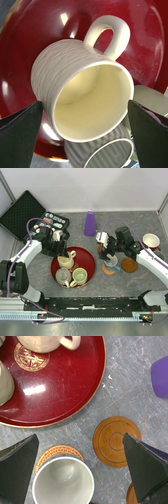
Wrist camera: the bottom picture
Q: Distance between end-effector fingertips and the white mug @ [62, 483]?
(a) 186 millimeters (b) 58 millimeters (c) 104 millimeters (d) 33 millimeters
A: a
